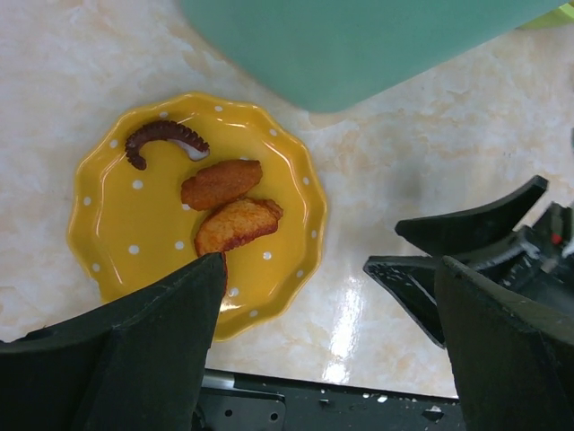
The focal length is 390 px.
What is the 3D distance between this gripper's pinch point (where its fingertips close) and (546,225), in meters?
0.15

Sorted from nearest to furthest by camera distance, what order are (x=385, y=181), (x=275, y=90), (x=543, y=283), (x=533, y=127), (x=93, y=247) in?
(x=543, y=283), (x=93, y=247), (x=275, y=90), (x=385, y=181), (x=533, y=127)

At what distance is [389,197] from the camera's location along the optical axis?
1.204 ft

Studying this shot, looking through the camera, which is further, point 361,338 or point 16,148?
point 361,338

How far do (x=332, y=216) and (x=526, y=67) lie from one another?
0.27 m

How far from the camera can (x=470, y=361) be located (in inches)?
4.15

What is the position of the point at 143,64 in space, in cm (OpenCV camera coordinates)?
(-11.4, -12.1, 32.2)

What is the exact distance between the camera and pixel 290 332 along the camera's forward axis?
35.3 cm

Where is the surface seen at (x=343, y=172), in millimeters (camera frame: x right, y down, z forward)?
(54, -40, 358)

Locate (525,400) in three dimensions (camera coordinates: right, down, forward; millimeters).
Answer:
(49, 38, 75)

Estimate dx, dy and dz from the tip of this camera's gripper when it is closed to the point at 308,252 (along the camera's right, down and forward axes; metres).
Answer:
(0.005, 0.013, 0.191)

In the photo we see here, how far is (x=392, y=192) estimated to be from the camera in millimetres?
367

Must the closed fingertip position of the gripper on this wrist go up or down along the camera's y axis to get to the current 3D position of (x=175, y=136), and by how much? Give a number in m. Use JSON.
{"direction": "up", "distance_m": 0.079}

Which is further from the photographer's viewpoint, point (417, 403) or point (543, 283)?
point (417, 403)

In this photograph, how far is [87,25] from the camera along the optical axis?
0.31m

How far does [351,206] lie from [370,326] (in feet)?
0.39

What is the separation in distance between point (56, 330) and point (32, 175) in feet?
0.90

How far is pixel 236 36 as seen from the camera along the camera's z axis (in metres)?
0.30

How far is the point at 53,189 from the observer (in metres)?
0.31

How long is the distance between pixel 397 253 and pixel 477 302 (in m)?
0.28

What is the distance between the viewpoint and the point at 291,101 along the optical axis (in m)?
0.34

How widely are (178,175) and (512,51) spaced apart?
36.3cm

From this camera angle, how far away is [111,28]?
0.32 m

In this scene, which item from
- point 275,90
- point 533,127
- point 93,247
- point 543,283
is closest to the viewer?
point 543,283

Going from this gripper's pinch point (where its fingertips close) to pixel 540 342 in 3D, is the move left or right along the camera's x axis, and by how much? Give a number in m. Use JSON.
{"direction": "right", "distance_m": 0.033}

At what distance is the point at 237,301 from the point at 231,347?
0.04 m
